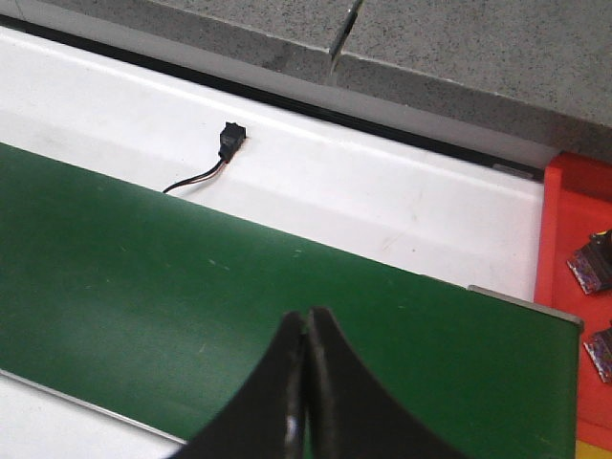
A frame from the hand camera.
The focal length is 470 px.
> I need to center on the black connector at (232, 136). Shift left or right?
left
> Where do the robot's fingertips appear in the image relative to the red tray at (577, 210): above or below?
below
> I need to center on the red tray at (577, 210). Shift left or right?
right
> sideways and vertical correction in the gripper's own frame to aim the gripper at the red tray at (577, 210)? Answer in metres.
right by 0.251 m; down by 0.074 m
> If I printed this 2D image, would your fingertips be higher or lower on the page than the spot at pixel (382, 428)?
higher
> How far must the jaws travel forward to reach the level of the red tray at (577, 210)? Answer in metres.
approx. 0.308 m
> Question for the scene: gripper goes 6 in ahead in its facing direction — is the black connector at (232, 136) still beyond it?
yep
